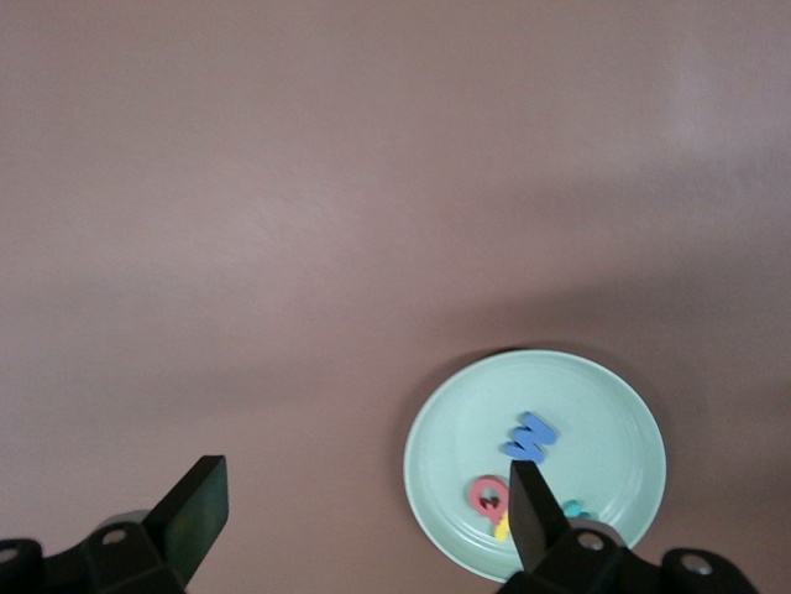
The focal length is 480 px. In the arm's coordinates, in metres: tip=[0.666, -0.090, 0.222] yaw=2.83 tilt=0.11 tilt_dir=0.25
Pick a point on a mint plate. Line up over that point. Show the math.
Mint plate: at (618, 413)
Going straight down, the gripper lands at: (413, 337)
Gap right in the picture ≈ 0.162 m
Gap up in the picture ≈ -0.059 m
Picture right, in the arm's axes = (cos(yaw), sin(yaw)) = (cos(2.83), sin(2.83)) = (-0.952, 0.307)
Picture up, in the arm's axes = (-sin(yaw), cos(yaw)) = (-0.307, -0.952)
Move = gap right × picture right + gap up × picture up = 0.162 × (-0.952, 0.307) + (-0.059) × (-0.307, -0.952) = (-0.136, 0.106) m
Target = tip + move = (0.666, -0.090) + (-0.136, 0.106) = (0.530, 0.016) m
Distance to move = √((-0.136)² + 0.106²) = 0.172 m
Already lined up (within 0.02 m)? 0.172 ≥ 0.02, so no
